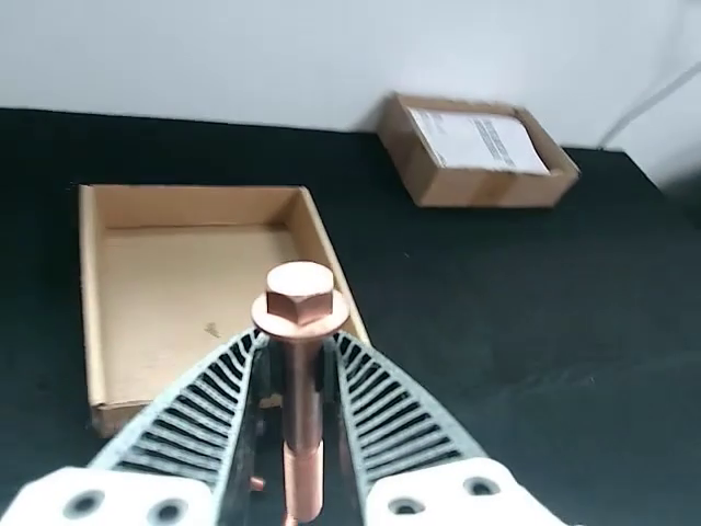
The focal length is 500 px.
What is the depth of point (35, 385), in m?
0.269
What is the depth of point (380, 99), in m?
0.538
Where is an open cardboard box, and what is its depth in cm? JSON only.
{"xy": [186, 284], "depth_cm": 33.4}
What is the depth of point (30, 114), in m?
0.407
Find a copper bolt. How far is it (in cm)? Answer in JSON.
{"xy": [299, 307], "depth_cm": 11.1}
